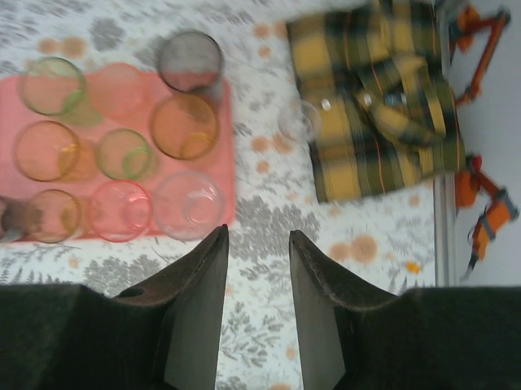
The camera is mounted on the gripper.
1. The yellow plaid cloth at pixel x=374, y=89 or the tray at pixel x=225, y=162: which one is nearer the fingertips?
tray
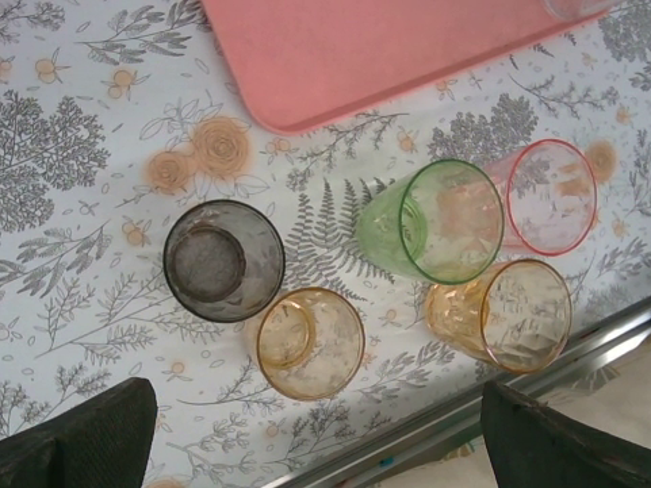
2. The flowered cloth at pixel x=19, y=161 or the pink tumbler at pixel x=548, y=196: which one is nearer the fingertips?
flowered cloth
